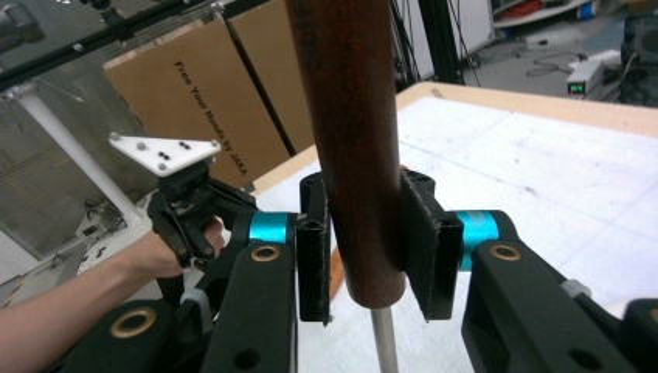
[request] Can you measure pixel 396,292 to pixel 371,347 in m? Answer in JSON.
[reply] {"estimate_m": 0.205}
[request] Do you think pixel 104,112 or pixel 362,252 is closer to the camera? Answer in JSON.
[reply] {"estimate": "pixel 362,252"}
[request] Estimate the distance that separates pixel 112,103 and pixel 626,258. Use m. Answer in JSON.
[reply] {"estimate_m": 2.795}
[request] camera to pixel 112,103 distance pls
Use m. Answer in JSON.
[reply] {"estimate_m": 2.345}
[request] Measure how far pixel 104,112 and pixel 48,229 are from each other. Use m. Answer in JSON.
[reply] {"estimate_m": 0.964}
